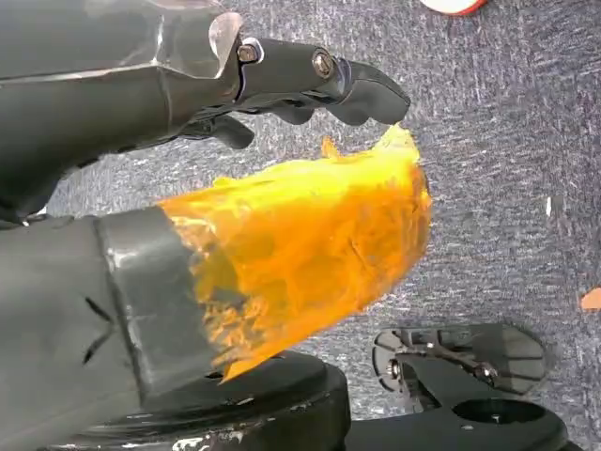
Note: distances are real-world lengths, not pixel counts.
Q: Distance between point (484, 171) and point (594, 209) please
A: ~0.153 m
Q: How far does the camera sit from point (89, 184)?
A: ~1.212 m
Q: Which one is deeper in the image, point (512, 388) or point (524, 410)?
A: point (512, 388)
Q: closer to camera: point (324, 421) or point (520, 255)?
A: point (324, 421)
